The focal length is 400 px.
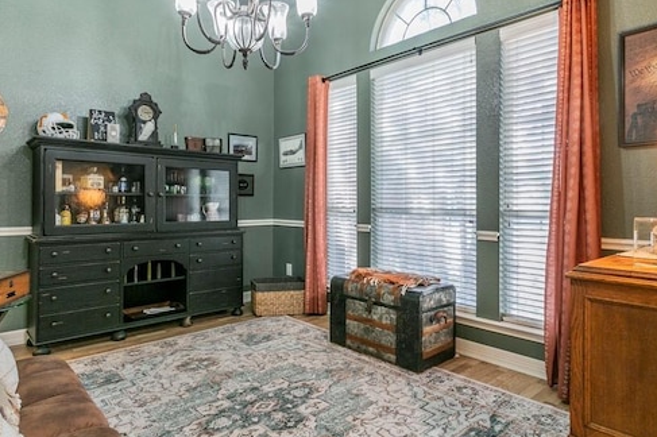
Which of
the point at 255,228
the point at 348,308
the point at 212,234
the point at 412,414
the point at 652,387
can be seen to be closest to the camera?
the point at 652,387

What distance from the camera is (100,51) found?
3.67 metres

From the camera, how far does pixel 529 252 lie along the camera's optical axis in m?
2.82

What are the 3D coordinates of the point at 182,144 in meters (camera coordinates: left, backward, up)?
(1.56, -4.22, 0.80)

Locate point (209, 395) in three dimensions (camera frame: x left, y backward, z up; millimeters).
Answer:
(719, -2470, -1065)

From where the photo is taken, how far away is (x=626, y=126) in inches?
91.5

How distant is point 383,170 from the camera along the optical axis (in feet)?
12.3

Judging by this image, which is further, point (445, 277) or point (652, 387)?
point (445, 277)

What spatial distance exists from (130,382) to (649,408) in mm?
2748

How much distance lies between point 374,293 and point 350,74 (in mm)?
2206

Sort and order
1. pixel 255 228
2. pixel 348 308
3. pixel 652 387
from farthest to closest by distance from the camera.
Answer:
pixel 255 228 → pixel 348 308 → pixel 652 387

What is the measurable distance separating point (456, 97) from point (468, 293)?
5.09ft

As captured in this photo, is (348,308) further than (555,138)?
Yes

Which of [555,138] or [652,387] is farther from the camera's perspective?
[555,138]

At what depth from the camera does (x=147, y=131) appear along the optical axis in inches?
152

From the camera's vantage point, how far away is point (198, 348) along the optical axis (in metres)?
3.23

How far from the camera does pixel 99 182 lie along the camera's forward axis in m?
3.54

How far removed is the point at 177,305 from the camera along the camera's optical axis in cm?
390

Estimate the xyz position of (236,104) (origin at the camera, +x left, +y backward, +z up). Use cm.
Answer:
(109, -463, 136)

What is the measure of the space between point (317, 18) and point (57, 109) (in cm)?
275

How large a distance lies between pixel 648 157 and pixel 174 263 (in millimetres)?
3748

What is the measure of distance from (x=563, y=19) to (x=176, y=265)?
12.1 ft

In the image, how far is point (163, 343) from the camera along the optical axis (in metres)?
3.35
